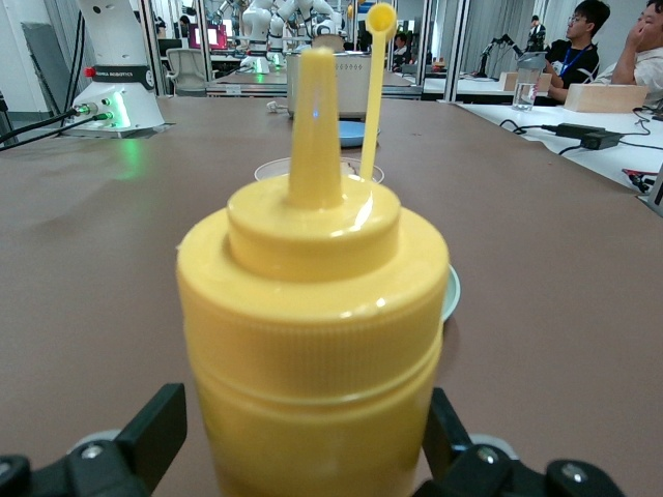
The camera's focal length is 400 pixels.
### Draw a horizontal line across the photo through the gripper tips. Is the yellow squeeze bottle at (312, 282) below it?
no

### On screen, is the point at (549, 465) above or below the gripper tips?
below

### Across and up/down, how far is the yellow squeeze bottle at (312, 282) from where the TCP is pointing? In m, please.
right: 0.006m, up: 0.064m

